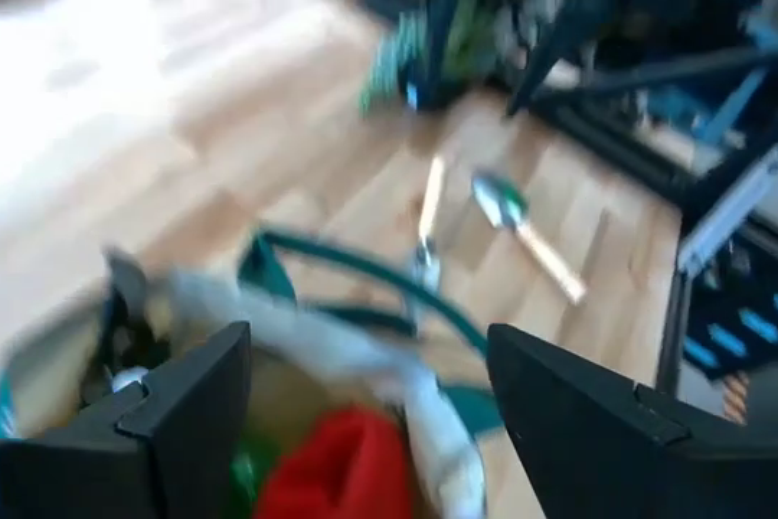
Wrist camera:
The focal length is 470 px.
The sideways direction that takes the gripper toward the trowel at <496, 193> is right.
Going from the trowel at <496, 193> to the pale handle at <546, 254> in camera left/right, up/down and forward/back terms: 3cm right, 7cm down and 4cm back.
